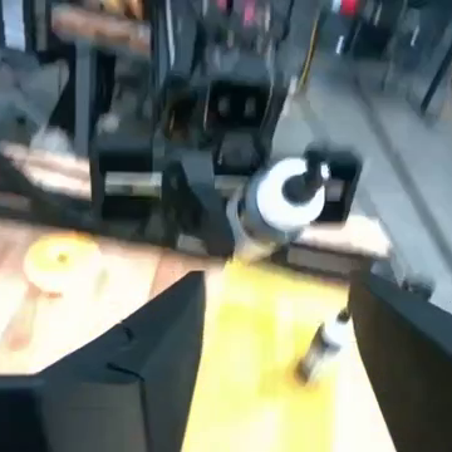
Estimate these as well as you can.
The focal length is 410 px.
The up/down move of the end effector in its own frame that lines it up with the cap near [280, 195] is 0.2 inches up.
